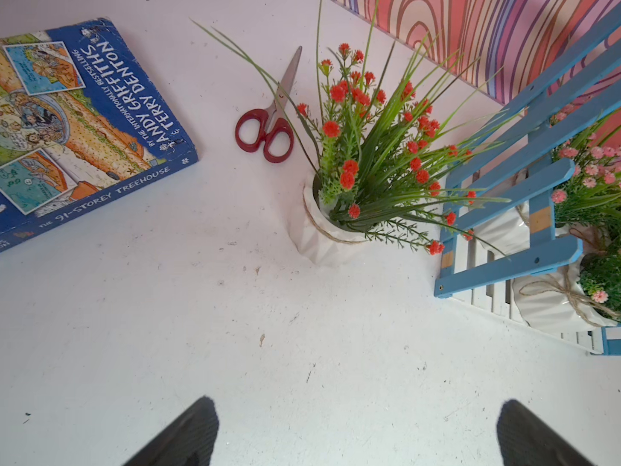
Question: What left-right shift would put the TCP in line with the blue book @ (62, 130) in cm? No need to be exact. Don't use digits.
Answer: Left by twenty-four centimetres

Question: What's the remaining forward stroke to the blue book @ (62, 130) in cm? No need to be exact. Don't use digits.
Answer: Nineteen centimetres

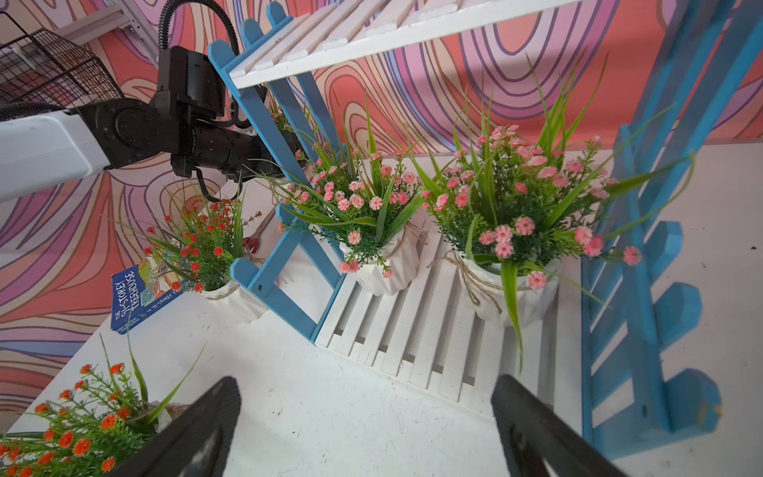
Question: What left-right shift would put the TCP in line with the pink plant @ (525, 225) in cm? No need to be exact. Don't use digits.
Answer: Right by ten centimetres

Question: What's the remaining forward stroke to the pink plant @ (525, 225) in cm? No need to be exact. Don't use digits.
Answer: Ten centimetres

